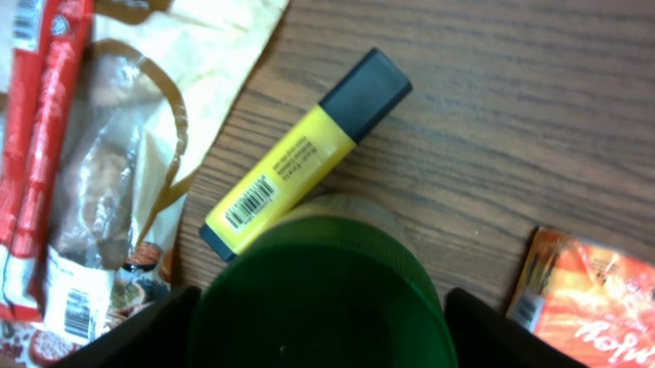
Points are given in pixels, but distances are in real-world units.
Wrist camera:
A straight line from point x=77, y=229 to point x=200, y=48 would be 0.093 m long.
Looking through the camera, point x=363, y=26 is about 0.150 m away.
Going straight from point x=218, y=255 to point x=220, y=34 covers 0.098 m.
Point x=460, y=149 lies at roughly 0.149 m from the camera.
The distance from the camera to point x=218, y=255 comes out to 0.154 m.
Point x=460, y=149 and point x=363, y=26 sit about 0.071 m from each other.
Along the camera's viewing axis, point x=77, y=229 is 0.138 m out.
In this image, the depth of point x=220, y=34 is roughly 0.141 m.
